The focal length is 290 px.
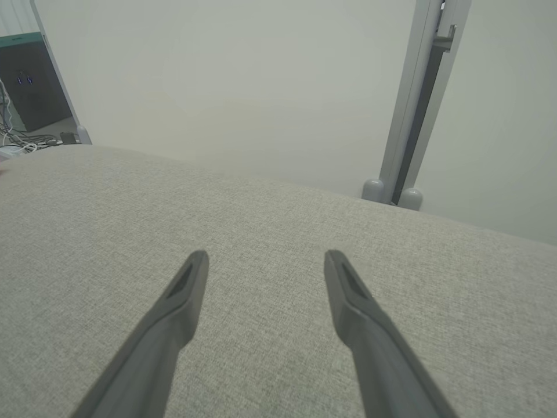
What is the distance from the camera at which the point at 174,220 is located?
25.6cm

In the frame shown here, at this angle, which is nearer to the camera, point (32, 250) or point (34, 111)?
point (32, 250)

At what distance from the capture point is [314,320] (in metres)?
0.163

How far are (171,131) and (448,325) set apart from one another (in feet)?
2.649

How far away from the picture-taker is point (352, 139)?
1.958 ft

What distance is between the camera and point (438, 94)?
1.617ft

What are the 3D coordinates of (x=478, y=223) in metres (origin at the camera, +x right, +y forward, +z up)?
(0.375, 0.553, -0.027)

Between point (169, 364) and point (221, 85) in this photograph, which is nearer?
point (169, 364)

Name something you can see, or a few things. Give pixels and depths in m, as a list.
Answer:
- grey metal post [411, 116]: 0.542 m

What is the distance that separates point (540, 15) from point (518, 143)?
173 millimetres

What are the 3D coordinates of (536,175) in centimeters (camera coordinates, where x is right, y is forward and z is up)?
(41.5, 47.9, 5.4)

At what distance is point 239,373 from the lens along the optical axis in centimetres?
13.5

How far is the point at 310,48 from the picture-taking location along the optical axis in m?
0.551

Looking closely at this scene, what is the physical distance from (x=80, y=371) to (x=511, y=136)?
0.610m

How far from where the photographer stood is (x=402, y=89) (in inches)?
20.46

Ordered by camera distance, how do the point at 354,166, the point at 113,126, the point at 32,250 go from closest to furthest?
the point at 32,250
the point at 354,166
the point at 113,126

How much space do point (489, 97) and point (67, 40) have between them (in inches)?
40.95

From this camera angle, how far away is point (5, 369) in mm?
134
